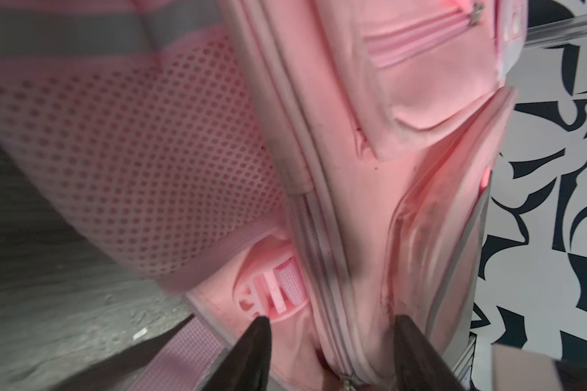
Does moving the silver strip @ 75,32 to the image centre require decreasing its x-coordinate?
No.
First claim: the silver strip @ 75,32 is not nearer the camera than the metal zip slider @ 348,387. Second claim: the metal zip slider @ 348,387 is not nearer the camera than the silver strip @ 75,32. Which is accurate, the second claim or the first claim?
The second claim.
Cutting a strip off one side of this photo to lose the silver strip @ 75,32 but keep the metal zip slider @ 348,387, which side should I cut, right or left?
Left.
